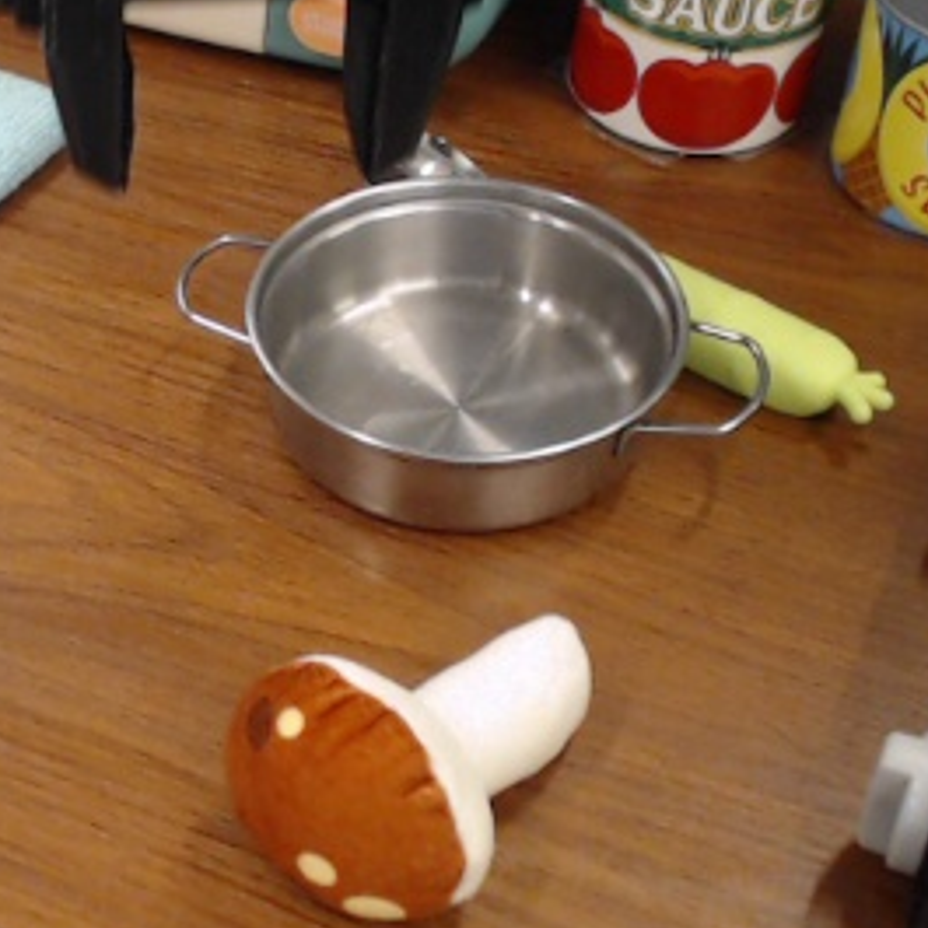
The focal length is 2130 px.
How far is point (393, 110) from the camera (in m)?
0.418
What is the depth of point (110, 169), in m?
0.419
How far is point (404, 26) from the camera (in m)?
0.402
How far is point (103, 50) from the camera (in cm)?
39.7
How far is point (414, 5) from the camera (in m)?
0.399
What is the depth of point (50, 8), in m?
0.390
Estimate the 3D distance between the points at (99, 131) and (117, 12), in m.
0.027
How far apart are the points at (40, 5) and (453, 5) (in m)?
0.078
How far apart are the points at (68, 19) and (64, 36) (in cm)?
0.4
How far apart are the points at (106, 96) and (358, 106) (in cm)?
6.1
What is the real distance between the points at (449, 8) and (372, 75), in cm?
2.7
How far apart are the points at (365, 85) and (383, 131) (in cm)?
1.4
